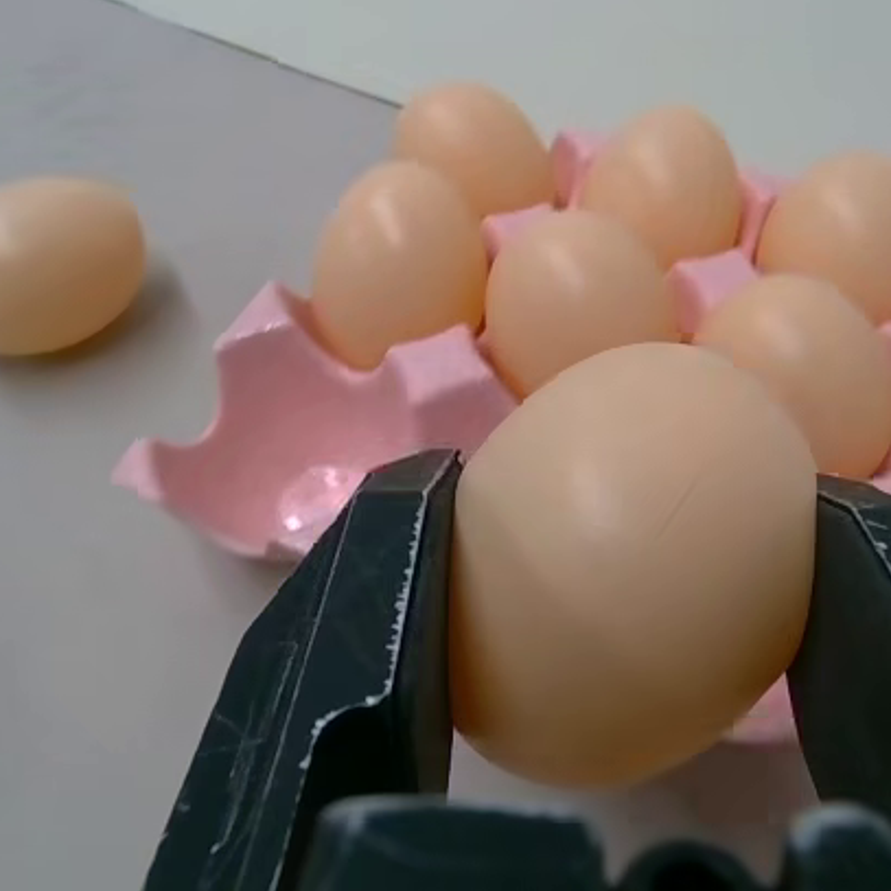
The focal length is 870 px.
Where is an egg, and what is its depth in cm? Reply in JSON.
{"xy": [633, 548], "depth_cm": 7.8}
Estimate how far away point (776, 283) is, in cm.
17.0
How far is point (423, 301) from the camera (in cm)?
18.4
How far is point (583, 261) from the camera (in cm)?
17.2
